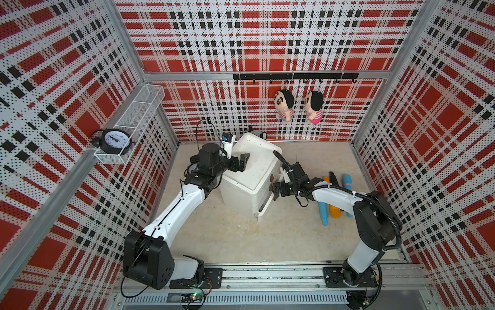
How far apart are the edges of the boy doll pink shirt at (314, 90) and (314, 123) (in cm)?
16.9
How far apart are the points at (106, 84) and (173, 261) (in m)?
0.696
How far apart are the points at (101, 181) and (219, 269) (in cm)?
55.2
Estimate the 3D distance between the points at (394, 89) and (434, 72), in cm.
21.5
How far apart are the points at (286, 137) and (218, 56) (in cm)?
64.2
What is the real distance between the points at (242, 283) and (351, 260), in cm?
41.6
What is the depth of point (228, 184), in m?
0.744
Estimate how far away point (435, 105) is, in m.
0.712
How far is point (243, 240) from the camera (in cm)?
84.4
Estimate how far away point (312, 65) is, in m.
0.901
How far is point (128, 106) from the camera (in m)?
0.780
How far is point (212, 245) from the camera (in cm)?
84.2
